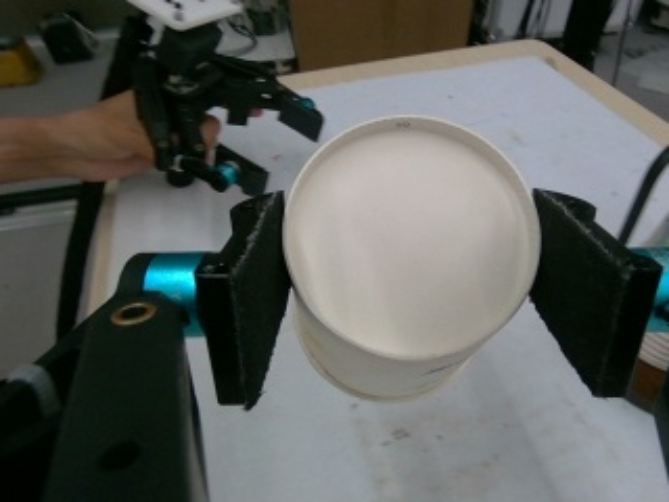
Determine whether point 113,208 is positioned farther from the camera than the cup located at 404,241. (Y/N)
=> Y
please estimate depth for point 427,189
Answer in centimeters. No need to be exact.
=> approximately 10 cm
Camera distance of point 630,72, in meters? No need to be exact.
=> approximately 1.89 m
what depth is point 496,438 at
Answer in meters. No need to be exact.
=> approximately 0.24 m
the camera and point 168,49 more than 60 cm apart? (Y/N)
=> N
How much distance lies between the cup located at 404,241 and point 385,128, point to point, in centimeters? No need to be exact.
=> approximately 3 cm
